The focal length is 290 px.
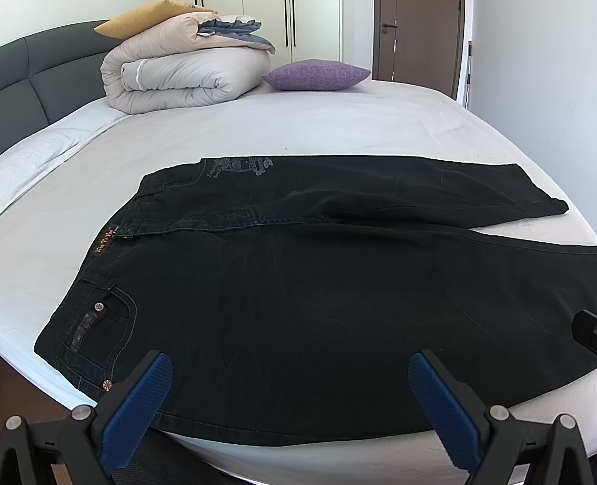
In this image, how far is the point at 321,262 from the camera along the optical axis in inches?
10.42

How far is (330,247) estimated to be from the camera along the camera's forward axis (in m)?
0.279

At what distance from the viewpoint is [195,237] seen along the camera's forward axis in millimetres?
294

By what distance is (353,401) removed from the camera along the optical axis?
163 mm

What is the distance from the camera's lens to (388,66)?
3.138 m

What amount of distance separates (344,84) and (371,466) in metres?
1.313

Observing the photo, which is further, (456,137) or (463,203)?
(456,137)

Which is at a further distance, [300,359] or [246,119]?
[246,119]

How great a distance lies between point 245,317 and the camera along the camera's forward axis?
0.217 meters

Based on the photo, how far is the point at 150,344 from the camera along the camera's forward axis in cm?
19.2

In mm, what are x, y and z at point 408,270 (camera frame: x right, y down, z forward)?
(102, 24, 253)

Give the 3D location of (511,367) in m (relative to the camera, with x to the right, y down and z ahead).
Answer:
(0.167, 0.092, 0.164)

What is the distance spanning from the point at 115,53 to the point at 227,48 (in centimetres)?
62.7

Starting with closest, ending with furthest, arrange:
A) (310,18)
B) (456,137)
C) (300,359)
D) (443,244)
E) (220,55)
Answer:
(300,359)
(443,244)
(456,137)
(220,55)
(310,18)

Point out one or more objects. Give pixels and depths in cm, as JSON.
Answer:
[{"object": "bed", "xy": [241, 129], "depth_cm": 71.3}, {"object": "pants", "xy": [312, 298], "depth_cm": 23.2}]

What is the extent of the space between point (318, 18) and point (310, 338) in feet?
11.112

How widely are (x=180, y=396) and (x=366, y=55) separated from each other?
12.997ft

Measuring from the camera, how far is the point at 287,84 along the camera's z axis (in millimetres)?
1142
